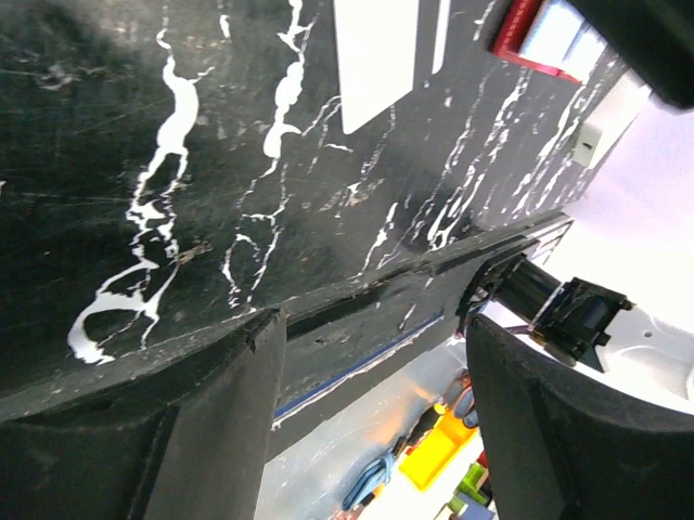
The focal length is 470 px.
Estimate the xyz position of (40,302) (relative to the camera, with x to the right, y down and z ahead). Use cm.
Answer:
(-7.3, 1.0, 11.7)

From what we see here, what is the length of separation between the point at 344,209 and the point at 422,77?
0.060m

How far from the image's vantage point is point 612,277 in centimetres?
73.2

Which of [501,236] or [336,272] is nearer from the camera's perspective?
[336,272]

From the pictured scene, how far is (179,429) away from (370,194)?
0.145m

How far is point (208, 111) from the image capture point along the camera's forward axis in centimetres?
11.8

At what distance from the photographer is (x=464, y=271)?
437 millimetres

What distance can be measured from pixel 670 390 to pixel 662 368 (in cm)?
2.0

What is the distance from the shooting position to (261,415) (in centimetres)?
12.4

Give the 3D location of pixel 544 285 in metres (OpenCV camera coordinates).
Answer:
(0.225, 0.029, 0.517)

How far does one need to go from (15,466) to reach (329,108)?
127 mm

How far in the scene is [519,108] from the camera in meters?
0.278

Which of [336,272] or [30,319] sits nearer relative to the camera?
[30,319]

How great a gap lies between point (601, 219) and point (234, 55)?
2.468ft

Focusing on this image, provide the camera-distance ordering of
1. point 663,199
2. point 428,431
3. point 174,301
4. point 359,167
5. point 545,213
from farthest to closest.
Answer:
1. point 428,431
2. point 663,199
3. point 545,213
4. point 359,167
5. point 174,301

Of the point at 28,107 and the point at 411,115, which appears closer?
the point at 28,107

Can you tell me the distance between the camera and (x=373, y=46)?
14.8 centimetres

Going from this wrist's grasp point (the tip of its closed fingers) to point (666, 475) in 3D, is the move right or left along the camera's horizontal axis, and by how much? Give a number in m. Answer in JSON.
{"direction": "right", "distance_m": 0.026}

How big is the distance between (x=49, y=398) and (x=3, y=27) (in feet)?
0.331

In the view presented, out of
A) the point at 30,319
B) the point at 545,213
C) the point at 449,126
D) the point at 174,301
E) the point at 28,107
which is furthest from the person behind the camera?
the point at 545,213

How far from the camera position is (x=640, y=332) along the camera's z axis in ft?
1.414

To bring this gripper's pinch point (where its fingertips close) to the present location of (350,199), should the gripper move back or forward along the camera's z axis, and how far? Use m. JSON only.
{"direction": "forward", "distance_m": 0.046}

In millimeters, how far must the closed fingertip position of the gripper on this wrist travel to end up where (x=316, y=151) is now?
60

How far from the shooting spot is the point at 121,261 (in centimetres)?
12.8

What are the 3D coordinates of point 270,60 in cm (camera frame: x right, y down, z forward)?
(-1.9, -5.2, 12.3)

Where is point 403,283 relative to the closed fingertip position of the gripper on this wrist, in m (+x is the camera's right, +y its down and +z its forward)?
(0.032, -0.003, 0.178)

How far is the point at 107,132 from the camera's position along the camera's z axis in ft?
0.339
